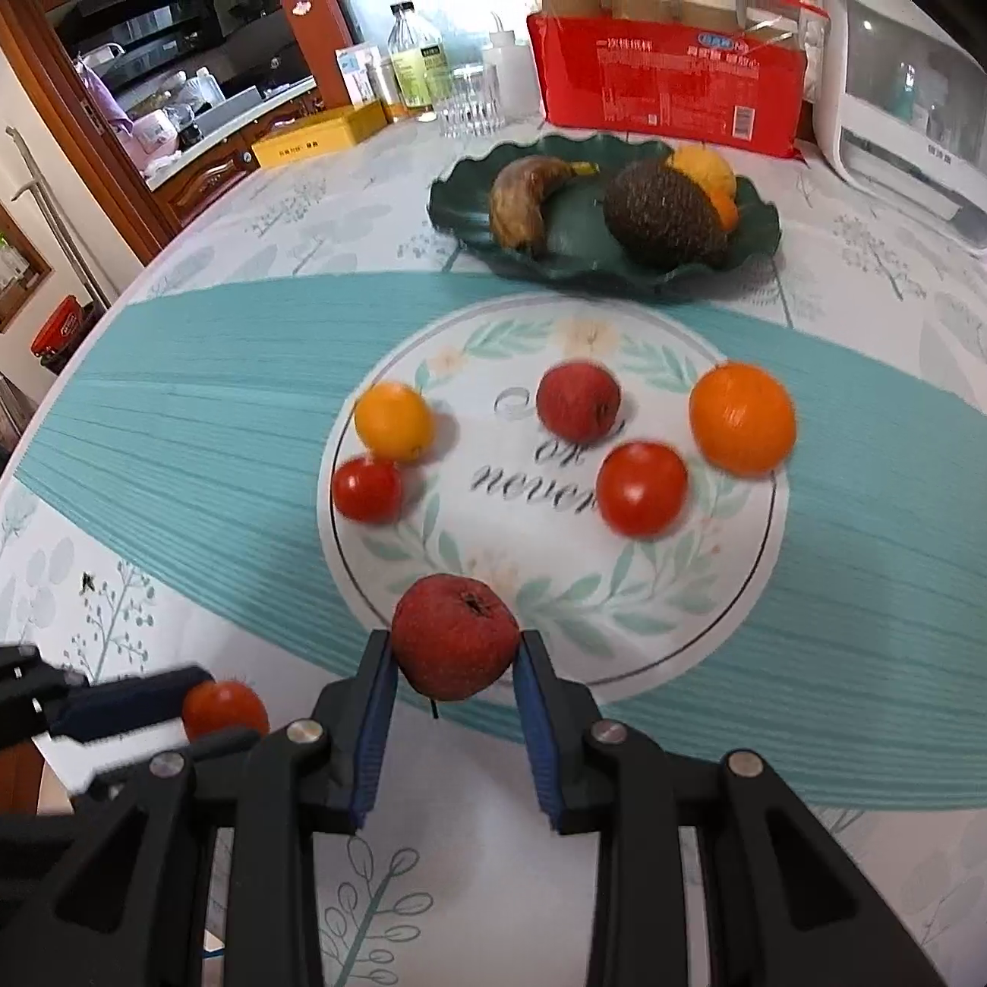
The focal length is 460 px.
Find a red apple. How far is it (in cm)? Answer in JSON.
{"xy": [454, 635], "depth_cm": 10.4}
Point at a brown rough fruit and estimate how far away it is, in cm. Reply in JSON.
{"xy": [576, 395], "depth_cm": 16.2}
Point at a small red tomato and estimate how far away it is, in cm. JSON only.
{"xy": [644, 477], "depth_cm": 14.5}
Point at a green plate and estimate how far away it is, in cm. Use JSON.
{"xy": [568, 221], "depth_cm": 25.0}
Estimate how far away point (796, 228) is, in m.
0.228
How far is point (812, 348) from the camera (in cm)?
18.2
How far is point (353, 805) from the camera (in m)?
0.067
